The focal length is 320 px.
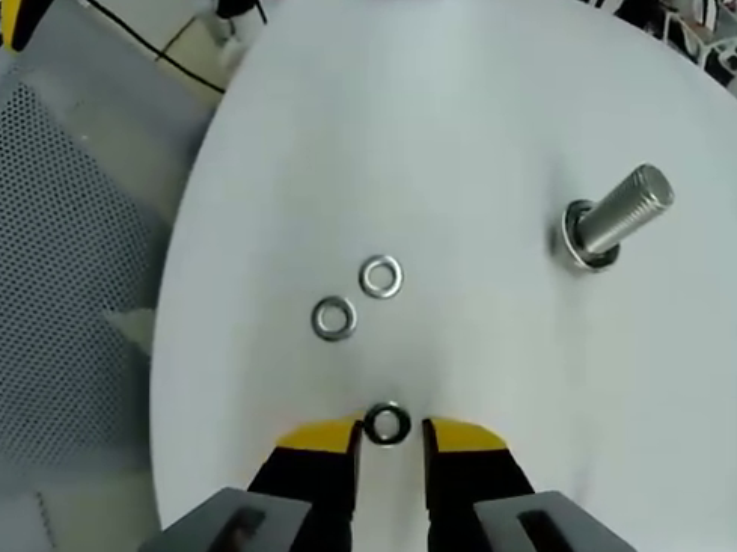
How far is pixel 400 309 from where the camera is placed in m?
0.132

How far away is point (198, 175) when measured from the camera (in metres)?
0.160

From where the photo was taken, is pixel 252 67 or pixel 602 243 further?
pixel 252 67

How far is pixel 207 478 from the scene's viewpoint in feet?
0.373

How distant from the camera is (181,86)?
0.511 feet

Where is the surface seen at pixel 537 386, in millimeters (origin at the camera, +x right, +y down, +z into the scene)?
(73, 48, 119)

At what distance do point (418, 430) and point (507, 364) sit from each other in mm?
46

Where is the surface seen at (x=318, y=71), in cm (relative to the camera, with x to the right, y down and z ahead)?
(-3.4, -13.5, 17.9)

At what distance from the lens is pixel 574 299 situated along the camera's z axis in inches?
5.07

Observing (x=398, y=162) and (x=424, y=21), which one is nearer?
(x=398, y=162)

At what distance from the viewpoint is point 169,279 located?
14.2 cm

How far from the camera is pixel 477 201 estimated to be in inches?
5.70

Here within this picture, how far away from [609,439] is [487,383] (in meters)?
0.077

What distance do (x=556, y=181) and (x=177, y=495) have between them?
0.258 m

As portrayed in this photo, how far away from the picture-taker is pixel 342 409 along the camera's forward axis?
12.2 cm

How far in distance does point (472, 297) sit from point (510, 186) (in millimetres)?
63

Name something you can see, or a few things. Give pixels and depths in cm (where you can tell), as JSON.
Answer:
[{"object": "large upright bolt", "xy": [615, 217], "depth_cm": 9.4}, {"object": "mesh chair", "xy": [48, 288]}]

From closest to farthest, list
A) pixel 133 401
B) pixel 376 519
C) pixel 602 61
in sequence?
pixel 376 519
pixel 133 401
pixel 602 61
